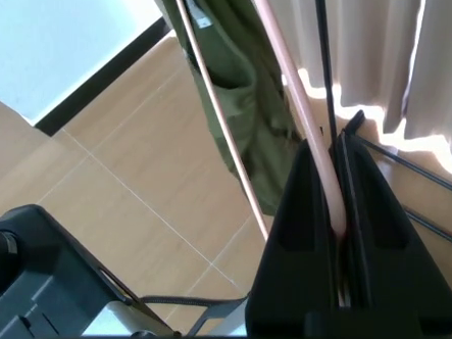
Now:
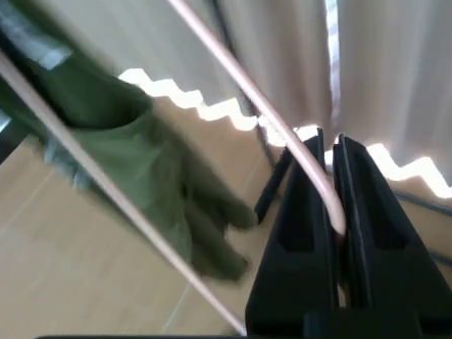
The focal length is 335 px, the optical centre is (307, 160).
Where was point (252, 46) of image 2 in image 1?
[337, 19]
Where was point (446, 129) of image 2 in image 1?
out of view
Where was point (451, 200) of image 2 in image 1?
out of view
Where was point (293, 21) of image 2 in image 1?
out of view
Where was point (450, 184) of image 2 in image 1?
out of view
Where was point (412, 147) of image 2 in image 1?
out of view
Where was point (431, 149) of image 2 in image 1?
out of view
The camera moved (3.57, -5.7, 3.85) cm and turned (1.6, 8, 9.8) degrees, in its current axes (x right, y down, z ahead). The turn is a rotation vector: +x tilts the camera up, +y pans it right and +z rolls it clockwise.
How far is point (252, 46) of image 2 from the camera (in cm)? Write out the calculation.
In image 1: (337, 19)
Lens distortion: small
Corrected for the turn = (337, 19) rotated by (-1.6, -8, -9.8) degrees = (267, 31)
Shift in x = 267 - 252 = 15 px
Pixels from centre = 267 - 307 = -40 px
Depth = (focal length × move right - pixels from centre × move ahead) / shift = (335 × 3.57 - (-40) × 3.85) / 15 = (1195.95 - (-154)) / 15 = 1349.95 / 15 = 90.0 cm
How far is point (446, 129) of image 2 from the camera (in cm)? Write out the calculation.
In image 1: out of view, so can't triangulate
Depth ≈ 91.2 cm
